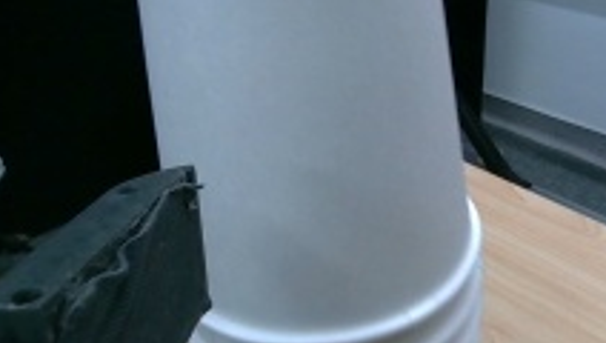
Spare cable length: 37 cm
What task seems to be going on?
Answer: Stacking or unstacking cups
which is nearer, the top cup near x=301, y=118 or the point at x=493, y=335
Answer: the top cup near x=301, y=118
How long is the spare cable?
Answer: 37 cm
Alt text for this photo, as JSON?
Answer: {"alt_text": "Close-up of white cups stacked upside down beside a dark gripper finger, with a wooden surface to the right"}
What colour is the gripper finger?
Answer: Dark grey
Taking 800mm as the threshold, is the point at x=504, y=261 beyond it from the camera? Write 1 for yes and 0 for no.
Answer: 0
